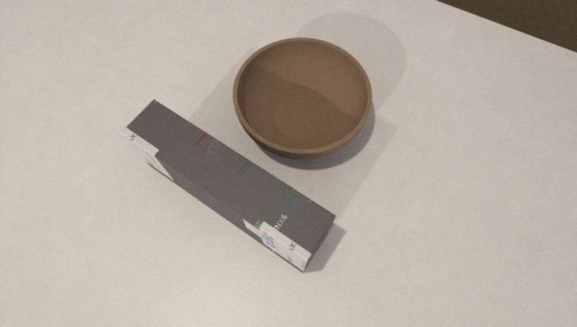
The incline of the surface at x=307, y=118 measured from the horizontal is 0 degrees.
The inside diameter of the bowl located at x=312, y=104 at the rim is 11 cm.
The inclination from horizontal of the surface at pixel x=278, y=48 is 86 degrees.
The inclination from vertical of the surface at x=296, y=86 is 61 degrees.
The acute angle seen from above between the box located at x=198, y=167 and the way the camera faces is 57 degrees.
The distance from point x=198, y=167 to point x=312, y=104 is 14 cm.
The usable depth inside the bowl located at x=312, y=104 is 4 cm.
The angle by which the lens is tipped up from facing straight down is 24 degrees.
